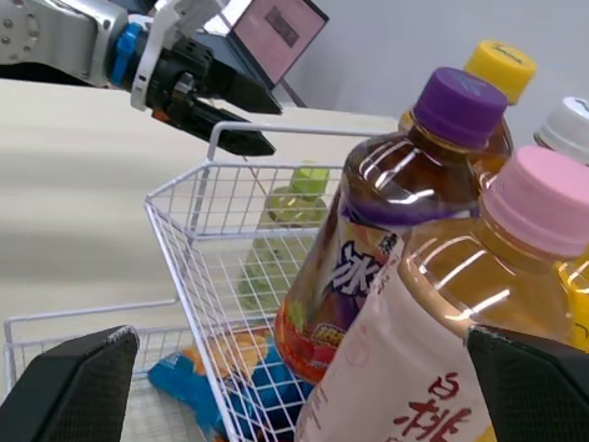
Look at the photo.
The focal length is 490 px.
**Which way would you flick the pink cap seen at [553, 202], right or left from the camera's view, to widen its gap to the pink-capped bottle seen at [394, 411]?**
Right

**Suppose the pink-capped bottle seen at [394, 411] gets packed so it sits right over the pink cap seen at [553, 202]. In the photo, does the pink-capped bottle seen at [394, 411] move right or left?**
Right

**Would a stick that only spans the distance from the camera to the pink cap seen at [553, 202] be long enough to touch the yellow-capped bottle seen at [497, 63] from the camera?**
No

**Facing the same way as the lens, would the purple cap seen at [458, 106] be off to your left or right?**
Right

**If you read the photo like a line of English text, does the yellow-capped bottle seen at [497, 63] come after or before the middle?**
After

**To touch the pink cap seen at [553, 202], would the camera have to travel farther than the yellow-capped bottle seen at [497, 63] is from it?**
No

